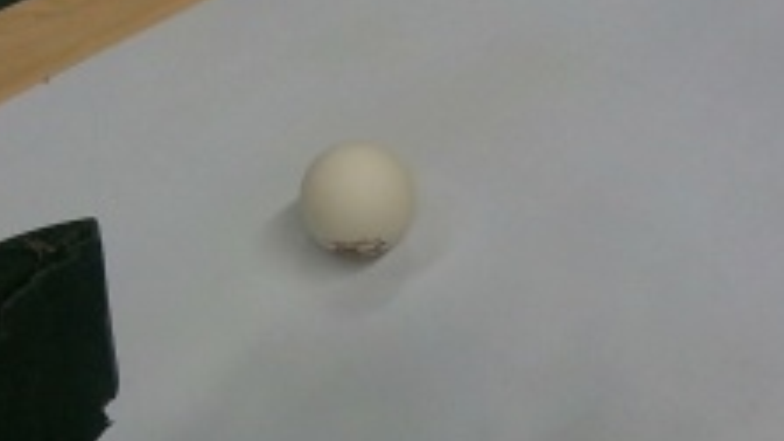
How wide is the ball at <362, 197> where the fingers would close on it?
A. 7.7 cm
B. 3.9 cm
B
